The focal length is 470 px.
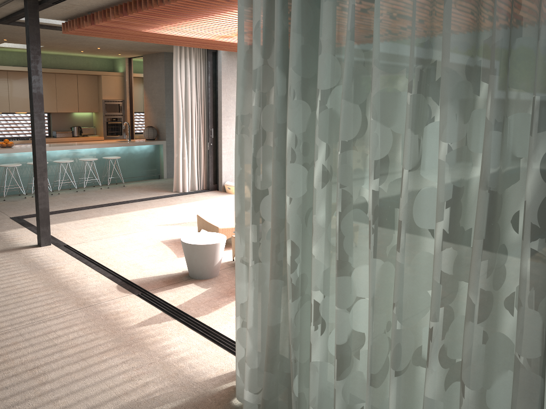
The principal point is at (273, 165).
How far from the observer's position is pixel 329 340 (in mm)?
2304

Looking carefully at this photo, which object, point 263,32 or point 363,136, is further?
point 263,32

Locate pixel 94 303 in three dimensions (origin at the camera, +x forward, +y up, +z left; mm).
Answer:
(4161, -1227, 1580)

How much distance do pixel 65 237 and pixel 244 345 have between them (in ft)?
14.4

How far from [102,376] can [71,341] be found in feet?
1.97

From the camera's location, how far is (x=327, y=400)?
2342 mm

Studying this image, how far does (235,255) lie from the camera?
2.70 metres

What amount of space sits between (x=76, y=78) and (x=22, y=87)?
1.28m

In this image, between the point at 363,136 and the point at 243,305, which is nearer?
the point at 363,136

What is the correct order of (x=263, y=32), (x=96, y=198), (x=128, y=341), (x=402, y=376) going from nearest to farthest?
(x=402, y=376), (x=263, y=32), (x=128, y=341), (x=96, y=198)

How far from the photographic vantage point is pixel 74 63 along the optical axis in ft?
39.7

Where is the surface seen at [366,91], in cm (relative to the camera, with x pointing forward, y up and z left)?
(207, 32, -41)

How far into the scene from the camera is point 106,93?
476 inches

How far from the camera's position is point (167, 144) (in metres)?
11.2

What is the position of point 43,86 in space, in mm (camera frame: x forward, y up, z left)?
(11250, 1888, 5481)

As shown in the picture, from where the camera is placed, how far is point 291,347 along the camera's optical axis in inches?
93.4

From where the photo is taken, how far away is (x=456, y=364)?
187cm

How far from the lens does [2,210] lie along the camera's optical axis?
777cm

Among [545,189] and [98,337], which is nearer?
[545,189]

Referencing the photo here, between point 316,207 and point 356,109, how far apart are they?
0.50 meters

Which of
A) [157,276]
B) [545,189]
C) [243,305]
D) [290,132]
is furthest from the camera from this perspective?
[157,276]

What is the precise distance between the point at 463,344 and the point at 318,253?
736 mm

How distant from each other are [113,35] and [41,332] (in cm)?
465
